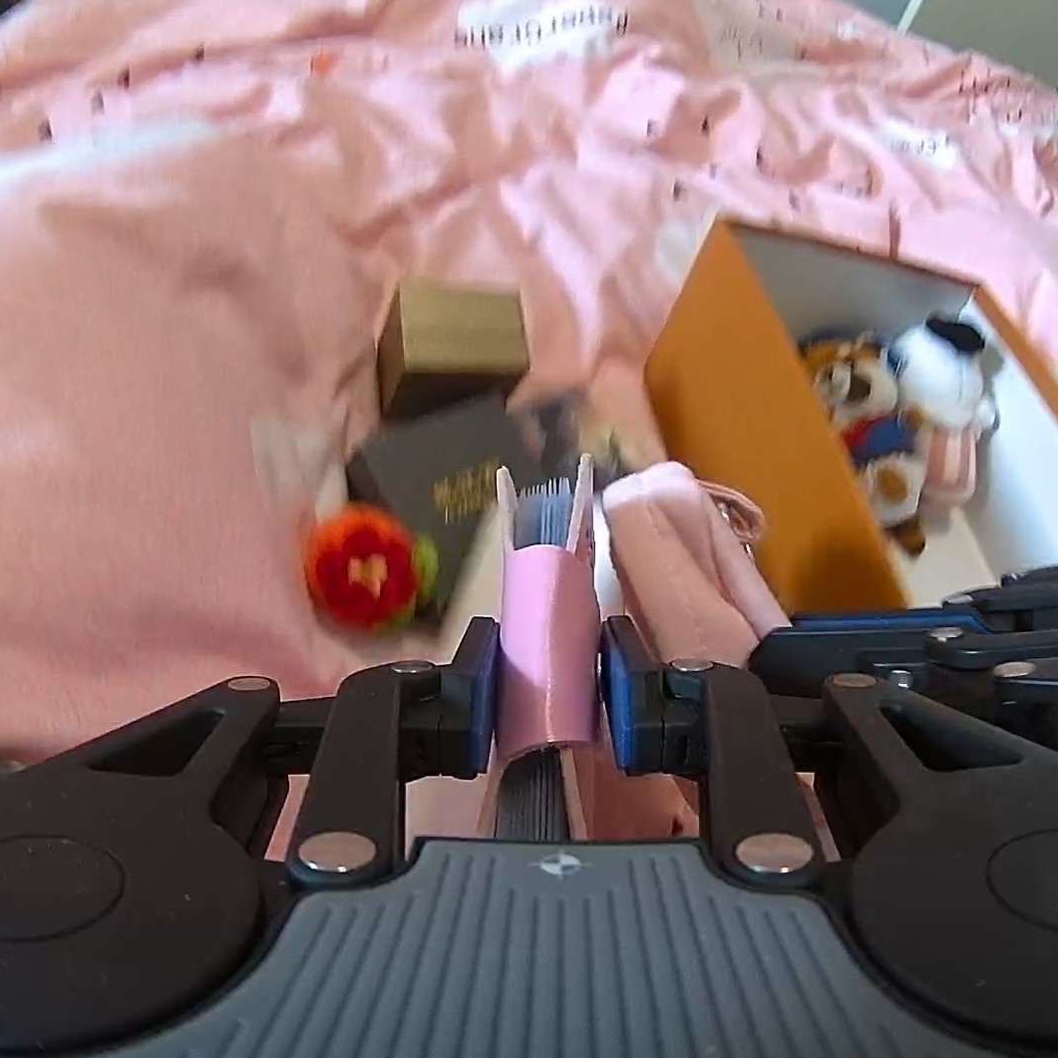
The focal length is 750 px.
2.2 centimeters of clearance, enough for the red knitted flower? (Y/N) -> N
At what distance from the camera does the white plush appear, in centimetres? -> 40.5 centimeters
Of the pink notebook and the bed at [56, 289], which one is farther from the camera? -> The bed
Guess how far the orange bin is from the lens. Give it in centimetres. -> 33.2 centimeters
